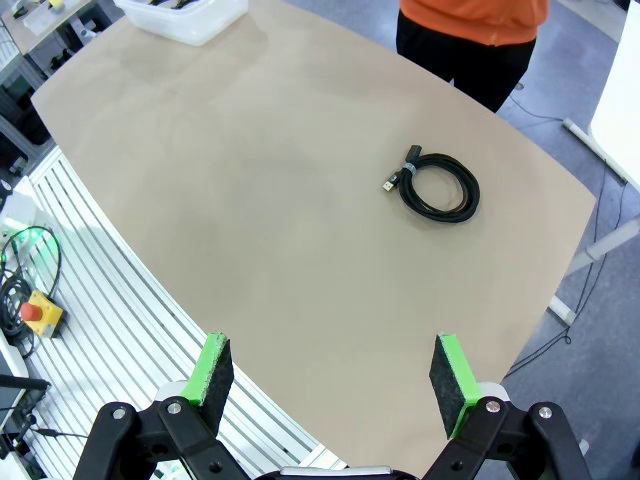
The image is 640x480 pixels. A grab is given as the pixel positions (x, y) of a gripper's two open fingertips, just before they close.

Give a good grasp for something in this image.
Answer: [[392, 167], [418, 180]]

